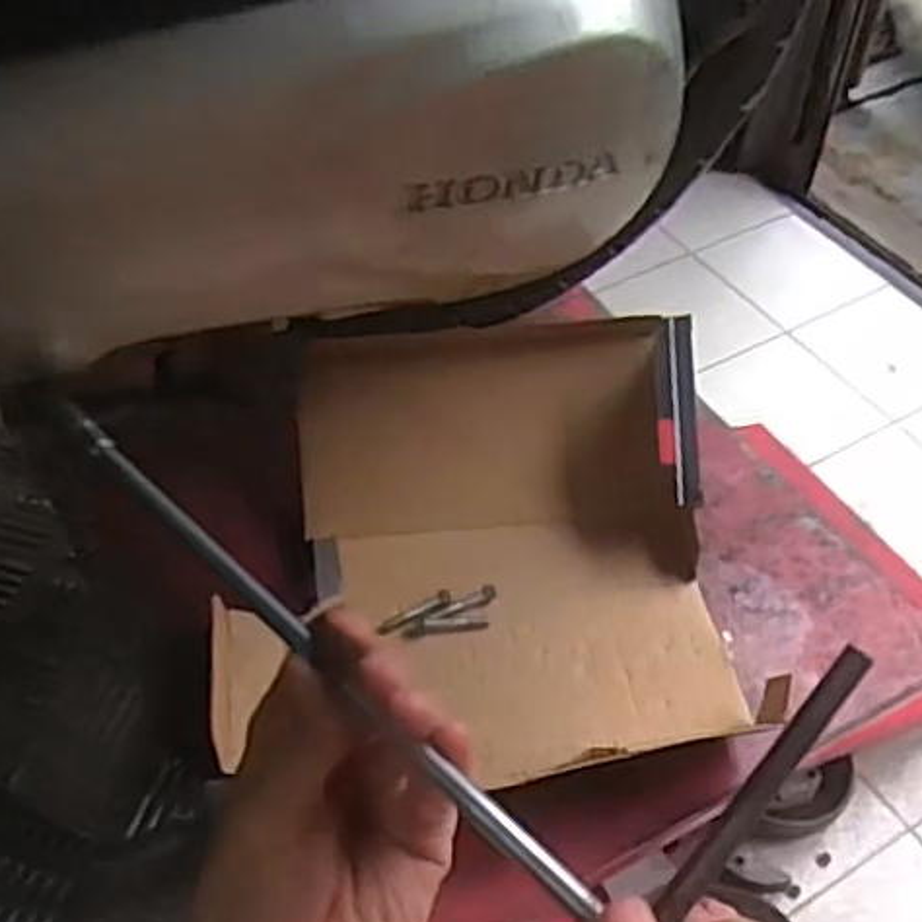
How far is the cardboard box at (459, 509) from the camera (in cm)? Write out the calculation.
Edges: (211, 716), (772, 716)
Actual span ≈ 29.4 cm
Span in pixels = 772 - 211 = 561 px
Focal length ≈ 1090 px
Depth = focal length * actual span / span in pixels = 1090 * 29.4 / 561 = 57.1 cm
